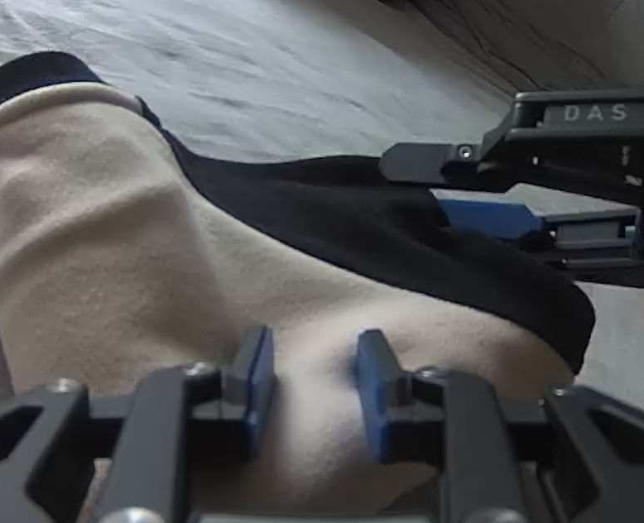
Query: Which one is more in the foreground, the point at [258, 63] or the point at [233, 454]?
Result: point at [233, 454]
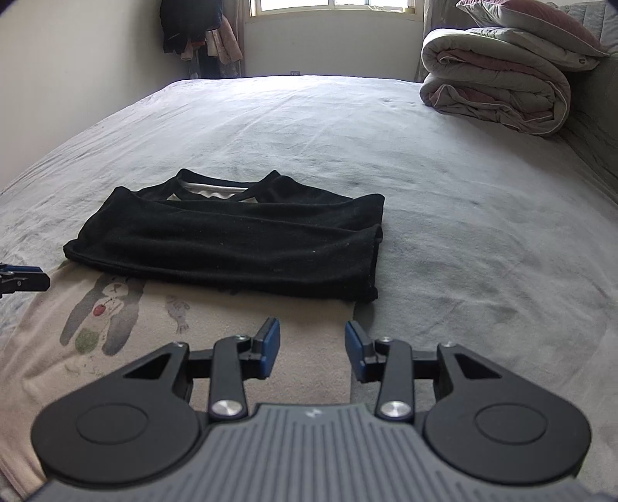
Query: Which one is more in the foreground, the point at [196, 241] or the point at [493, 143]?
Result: point at [196, 241]
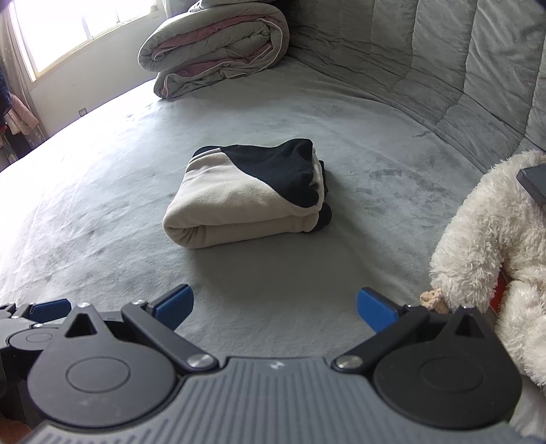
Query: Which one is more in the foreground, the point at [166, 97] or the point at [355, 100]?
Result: point at [355, 100]
